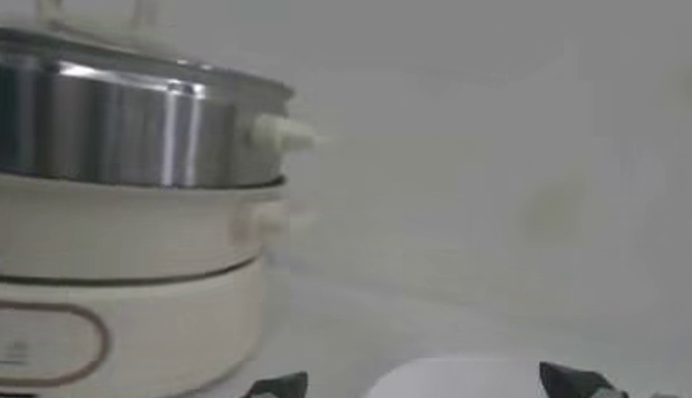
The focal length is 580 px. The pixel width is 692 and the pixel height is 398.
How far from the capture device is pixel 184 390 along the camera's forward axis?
15.94 inches

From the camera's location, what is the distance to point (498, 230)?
0.714 metres

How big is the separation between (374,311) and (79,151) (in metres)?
0.389

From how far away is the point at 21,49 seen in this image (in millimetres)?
320

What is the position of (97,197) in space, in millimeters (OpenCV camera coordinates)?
(-141, 0, 343)

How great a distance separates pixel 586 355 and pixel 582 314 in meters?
0.117

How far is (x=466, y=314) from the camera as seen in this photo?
0.677 metres

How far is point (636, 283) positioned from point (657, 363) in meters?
0.120

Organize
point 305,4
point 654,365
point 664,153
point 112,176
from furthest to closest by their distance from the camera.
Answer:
1. point 305,4
2. point 664,153
3. point 654,365
4. point 112,176

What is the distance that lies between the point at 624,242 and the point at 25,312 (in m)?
0.627

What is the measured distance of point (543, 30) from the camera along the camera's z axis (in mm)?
675

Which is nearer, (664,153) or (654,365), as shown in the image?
(654,365)

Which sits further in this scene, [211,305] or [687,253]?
[687,253]

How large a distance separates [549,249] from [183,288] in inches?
18.96

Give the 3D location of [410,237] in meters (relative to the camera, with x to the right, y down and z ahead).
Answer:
(0.084, 0.050, 0.740)

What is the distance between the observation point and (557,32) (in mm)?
672

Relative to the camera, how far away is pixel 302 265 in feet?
2.541

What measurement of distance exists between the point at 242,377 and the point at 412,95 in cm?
41.2

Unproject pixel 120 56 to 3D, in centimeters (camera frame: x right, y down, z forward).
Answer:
(-12.4, -7.7, 33.8)

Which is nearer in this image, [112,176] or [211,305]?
[112,176]

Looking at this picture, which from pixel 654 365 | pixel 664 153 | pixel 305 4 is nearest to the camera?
pixel 654 365

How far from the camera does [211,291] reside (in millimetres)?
401

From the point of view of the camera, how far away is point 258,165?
0.415 meters
